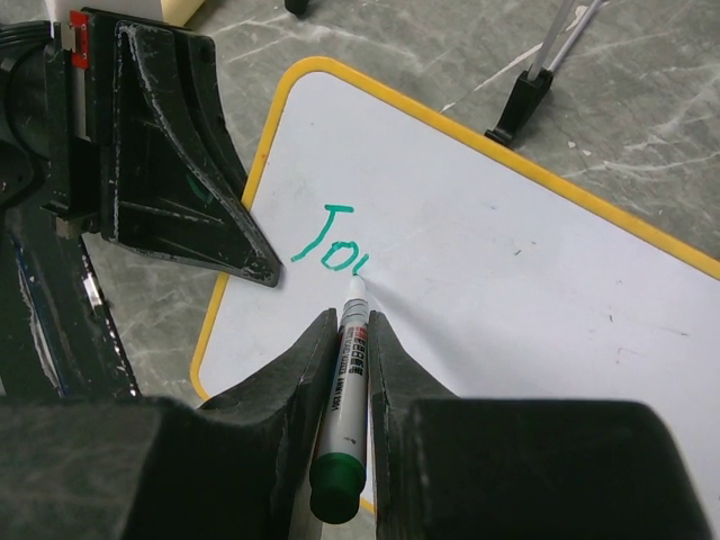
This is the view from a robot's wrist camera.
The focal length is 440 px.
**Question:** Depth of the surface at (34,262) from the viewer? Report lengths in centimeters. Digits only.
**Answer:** 38.4

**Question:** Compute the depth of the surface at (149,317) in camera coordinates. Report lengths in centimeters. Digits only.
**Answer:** 35.0

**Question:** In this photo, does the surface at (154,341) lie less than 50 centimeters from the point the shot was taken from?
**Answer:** Yes.

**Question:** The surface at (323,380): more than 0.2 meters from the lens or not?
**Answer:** No.

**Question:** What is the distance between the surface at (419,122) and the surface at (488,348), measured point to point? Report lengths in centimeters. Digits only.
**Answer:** 9.8

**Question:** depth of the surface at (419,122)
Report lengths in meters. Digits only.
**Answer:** 0.170

